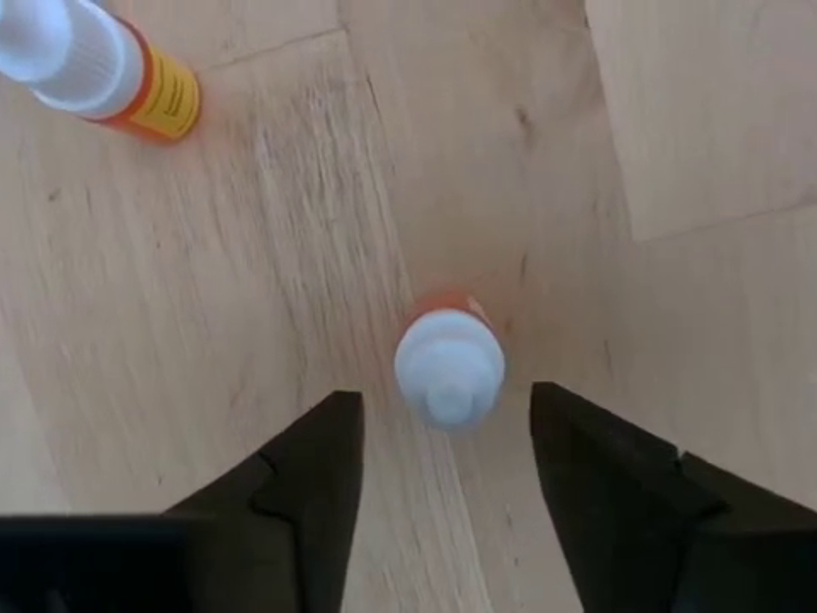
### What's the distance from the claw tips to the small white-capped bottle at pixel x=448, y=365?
approx. 30 mm

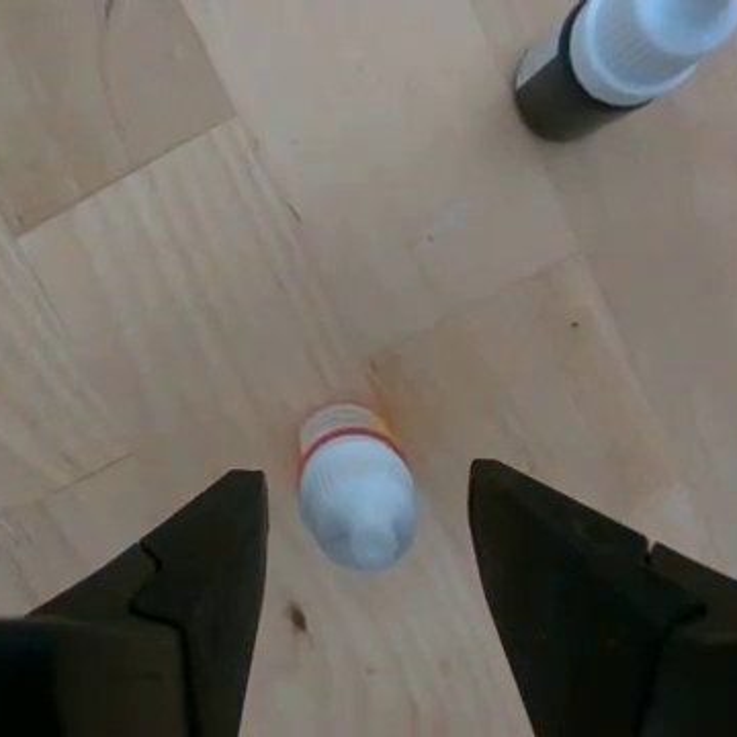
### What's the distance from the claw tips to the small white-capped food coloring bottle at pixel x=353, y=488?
approx. 17 mm

